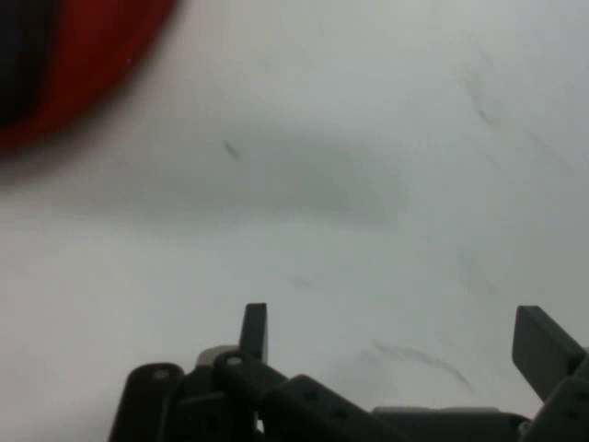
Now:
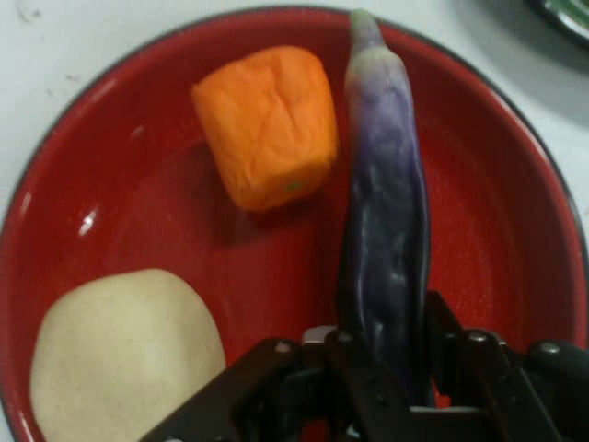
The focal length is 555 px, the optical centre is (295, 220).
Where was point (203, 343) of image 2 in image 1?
out of view
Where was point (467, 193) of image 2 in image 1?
out of view
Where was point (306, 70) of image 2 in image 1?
out of view
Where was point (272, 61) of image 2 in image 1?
out of view
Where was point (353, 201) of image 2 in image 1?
out of view
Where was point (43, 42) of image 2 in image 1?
out of view
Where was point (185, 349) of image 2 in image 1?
out of view
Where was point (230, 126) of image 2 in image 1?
out of view
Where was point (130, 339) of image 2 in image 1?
out of view
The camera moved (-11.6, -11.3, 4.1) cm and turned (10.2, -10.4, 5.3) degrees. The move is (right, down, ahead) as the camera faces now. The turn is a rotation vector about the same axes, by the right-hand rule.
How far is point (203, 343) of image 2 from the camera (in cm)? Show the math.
In image 1: out of view, so can't triangulate
Depth: about 22.8 cm
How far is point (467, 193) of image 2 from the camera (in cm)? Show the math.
In image 1: out of view, so can't triangulate
Depth: about 25.4 cm
